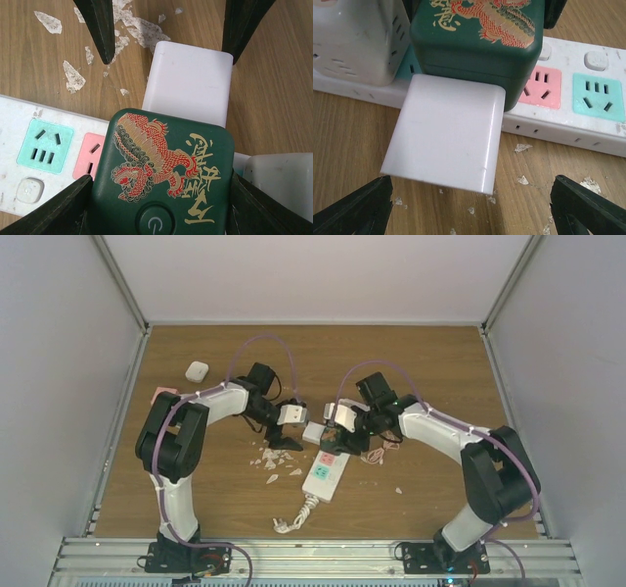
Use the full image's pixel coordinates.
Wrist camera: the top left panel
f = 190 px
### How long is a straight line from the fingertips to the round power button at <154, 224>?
25 mm

